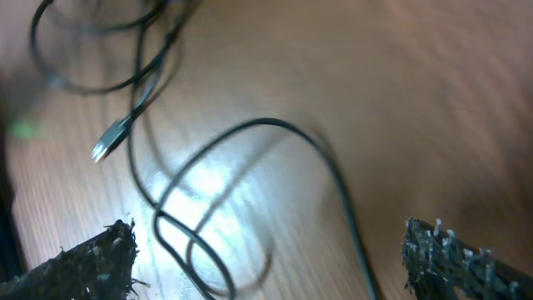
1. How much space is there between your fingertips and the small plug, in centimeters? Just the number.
20.9
